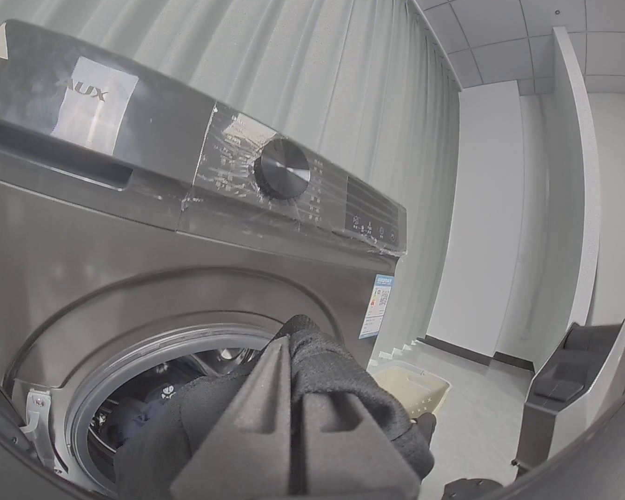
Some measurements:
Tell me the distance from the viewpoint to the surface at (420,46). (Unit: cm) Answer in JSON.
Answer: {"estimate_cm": 152.8}
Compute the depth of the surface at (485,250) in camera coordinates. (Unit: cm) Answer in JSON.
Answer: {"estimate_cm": 206.2}
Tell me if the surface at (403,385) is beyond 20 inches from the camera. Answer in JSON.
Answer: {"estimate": true}
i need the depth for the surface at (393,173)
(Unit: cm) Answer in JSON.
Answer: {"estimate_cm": 137.1}
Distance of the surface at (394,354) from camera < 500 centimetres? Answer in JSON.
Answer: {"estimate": true}
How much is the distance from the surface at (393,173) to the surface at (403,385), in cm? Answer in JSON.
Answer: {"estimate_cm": 110.9}
